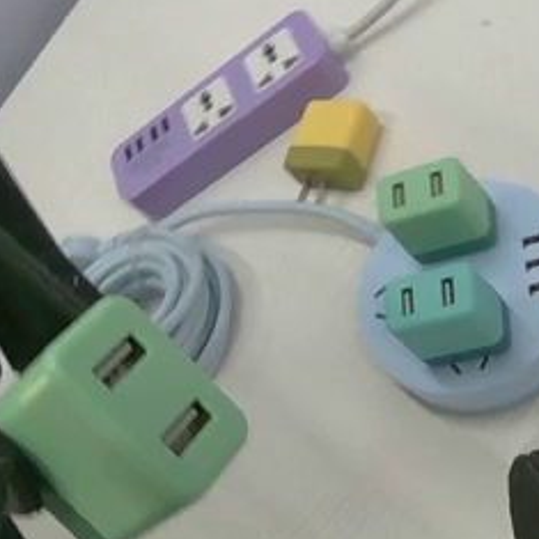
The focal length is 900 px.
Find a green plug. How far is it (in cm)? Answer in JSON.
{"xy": [436, 207], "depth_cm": 38.2}
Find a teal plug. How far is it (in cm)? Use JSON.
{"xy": [446, 313], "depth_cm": 36.1}
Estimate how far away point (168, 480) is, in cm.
17.0
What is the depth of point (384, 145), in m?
0.50
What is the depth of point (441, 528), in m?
0.41
